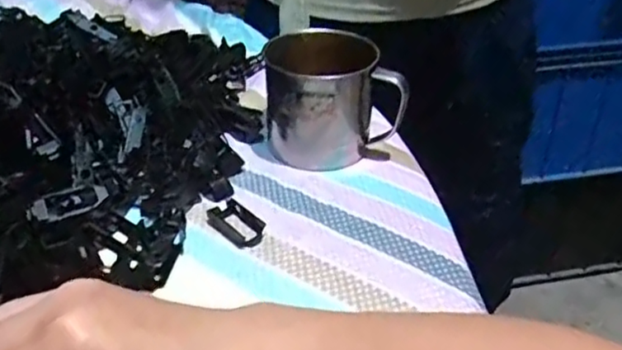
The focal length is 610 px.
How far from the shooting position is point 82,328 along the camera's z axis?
216 mm

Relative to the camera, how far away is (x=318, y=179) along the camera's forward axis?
502 mm

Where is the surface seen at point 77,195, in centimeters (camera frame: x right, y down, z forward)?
(-15.6, 1.4, 41.1)

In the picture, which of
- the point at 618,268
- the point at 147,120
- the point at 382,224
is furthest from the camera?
the point at 618,268

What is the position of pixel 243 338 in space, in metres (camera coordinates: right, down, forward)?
(-0.027, 0.065, 0.245)

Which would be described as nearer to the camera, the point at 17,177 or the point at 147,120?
the point at 17,177

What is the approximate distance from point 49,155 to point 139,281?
114 mm

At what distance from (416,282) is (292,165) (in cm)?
16.6

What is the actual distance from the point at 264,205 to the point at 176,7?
17.26 inches

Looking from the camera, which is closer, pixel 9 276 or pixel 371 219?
pixel 9 276

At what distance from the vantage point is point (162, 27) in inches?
29.91

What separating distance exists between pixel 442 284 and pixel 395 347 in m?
0.142

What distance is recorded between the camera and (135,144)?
19.14 inches

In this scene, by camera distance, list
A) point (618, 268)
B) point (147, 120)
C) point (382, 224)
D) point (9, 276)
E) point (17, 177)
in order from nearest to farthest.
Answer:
point (9, 276) → point (17, 177) → point (382, 224) → point (147, 120) → point (618, 268)

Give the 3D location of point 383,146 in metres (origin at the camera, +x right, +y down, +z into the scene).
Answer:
(0.063, -0.025, 0.537)

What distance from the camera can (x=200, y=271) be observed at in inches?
16.25

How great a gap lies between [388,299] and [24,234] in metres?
0.233

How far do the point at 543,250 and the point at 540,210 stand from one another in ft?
0.421

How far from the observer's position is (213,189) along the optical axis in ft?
1.561

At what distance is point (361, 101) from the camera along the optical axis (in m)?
0.513

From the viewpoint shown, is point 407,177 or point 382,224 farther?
point 407,177

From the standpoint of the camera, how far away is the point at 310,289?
400 millimetres

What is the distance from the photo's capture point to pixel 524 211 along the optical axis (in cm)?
152.2
